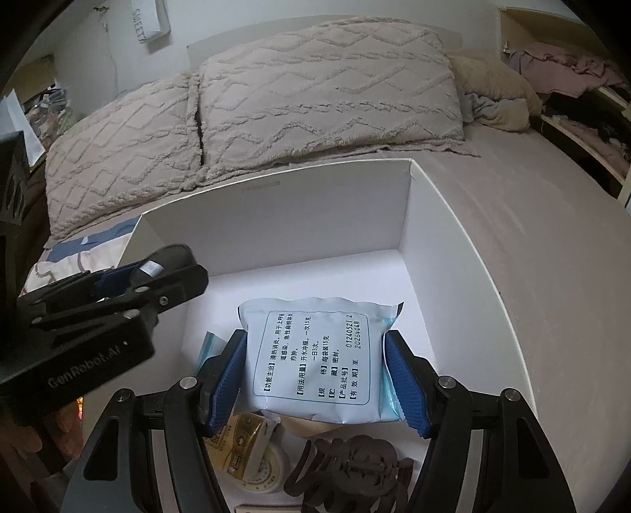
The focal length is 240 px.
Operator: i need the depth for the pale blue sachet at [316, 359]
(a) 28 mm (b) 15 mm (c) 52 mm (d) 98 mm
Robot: d
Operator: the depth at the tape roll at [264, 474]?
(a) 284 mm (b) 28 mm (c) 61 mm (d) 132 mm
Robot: d
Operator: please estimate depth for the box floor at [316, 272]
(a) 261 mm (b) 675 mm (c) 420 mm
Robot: a
